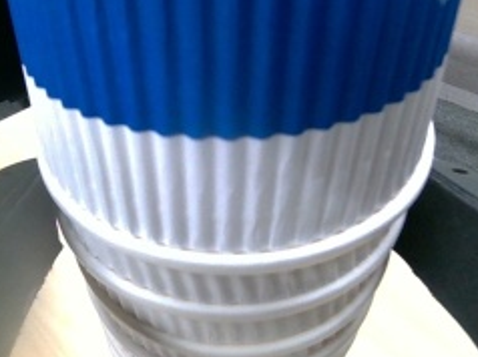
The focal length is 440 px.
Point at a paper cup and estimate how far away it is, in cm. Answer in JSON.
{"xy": [231, 37], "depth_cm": 4.3}
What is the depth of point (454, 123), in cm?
145.7
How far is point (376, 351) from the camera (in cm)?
31.0
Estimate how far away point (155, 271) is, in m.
0.06
